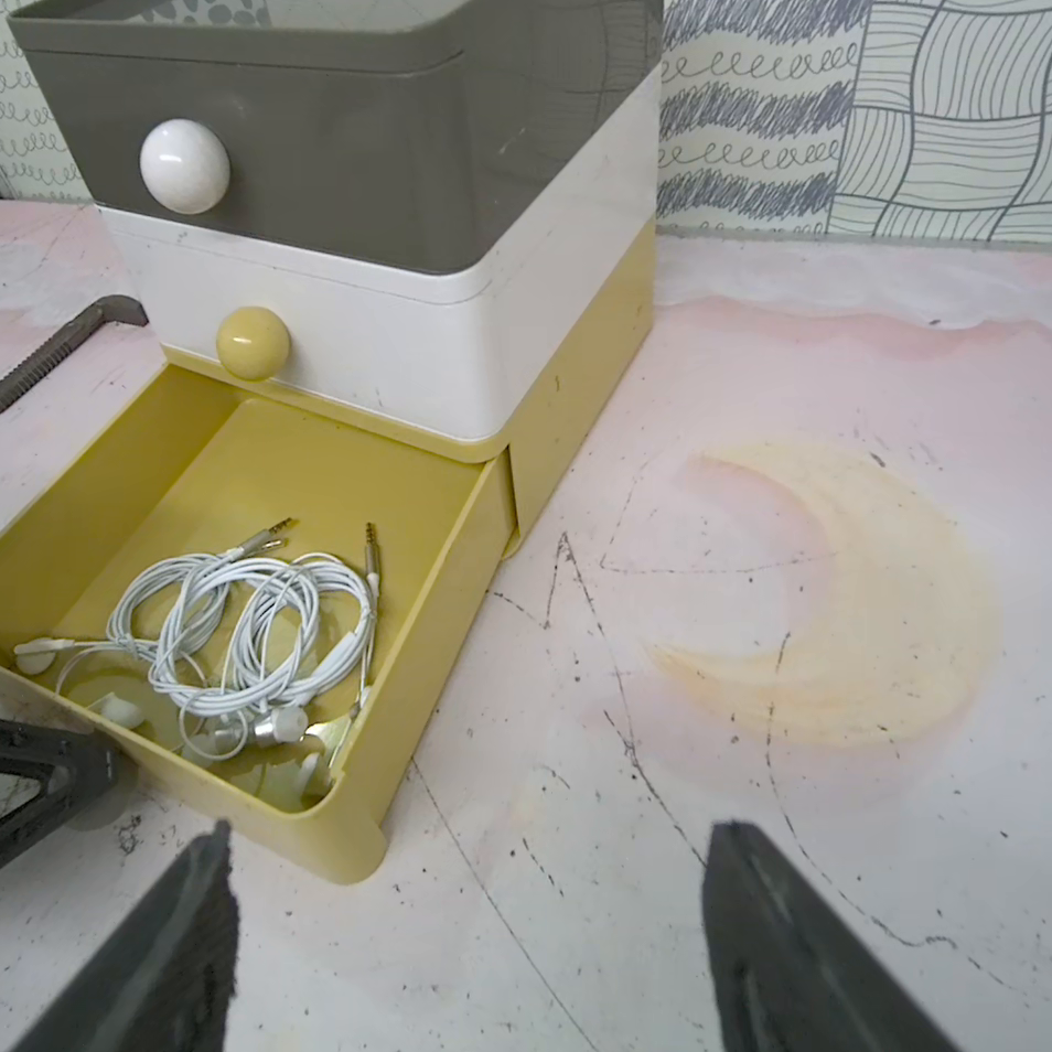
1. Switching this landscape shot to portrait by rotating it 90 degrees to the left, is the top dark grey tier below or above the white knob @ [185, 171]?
above
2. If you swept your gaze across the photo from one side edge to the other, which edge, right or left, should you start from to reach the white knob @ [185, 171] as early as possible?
left
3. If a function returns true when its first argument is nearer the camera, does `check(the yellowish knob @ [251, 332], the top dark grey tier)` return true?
no
